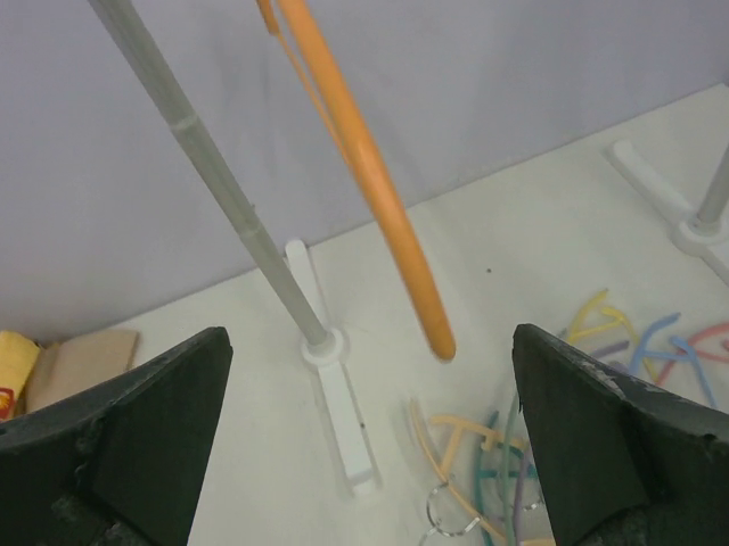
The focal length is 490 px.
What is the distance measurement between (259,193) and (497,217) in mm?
334

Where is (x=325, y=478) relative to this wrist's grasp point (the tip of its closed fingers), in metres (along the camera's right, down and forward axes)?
(-0.045, 0.207, 0.392)

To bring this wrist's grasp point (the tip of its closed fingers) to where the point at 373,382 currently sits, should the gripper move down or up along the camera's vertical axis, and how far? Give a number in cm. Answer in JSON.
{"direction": "down", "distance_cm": 11.4}

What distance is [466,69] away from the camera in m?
0.615

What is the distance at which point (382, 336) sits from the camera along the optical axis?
0.631m

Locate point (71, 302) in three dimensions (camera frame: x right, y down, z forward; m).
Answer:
(-0.399, 0.040, 0.676)

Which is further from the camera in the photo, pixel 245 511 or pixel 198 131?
pixel 245 511

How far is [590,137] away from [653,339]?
357 millimetres

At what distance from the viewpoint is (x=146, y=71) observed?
0.308 meters

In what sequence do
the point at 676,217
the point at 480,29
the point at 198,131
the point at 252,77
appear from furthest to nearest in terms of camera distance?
the point at 676,217
the point at 480,29
the point at 252,77
the point at 198,131

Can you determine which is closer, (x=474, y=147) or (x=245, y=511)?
(x=245, y=511)

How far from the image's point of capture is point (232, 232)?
2.239 feet

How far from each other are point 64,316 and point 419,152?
546 mm

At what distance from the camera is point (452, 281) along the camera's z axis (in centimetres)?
65.7

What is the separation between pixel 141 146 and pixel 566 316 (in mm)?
532

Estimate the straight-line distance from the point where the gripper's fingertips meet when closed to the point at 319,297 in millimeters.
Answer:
528

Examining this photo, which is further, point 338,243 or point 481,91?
point 338,243

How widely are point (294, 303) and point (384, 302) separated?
0.566 feet

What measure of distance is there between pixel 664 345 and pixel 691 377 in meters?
0.043

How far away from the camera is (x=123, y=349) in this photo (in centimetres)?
67.9

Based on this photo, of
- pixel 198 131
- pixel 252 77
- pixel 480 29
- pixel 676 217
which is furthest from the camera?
pixel 676 217

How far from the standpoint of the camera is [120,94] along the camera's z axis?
50.6cm

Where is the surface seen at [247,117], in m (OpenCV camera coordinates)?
(-0.133, -0.178, 0.567)

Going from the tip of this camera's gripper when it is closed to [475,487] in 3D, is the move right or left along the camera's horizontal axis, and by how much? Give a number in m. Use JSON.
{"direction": "right", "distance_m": 0.112}

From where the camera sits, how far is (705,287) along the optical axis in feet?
1.897

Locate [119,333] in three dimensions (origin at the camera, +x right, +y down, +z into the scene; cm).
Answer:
(-34.4, 8.6, 69.8)

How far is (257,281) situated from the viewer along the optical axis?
0.726 meters
